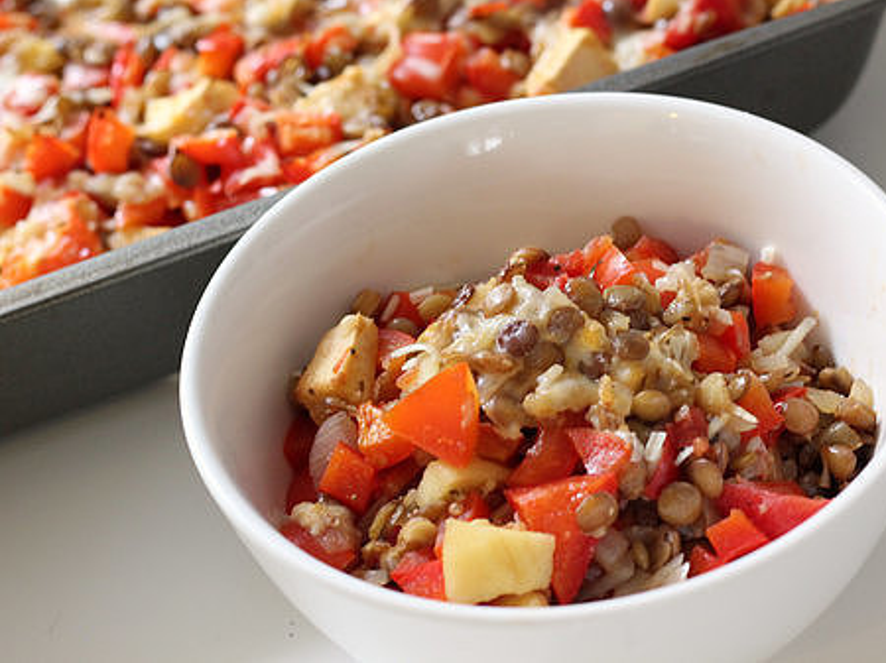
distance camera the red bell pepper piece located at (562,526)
352mm
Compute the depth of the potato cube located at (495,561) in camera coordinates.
346mm
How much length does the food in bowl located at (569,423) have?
94mm
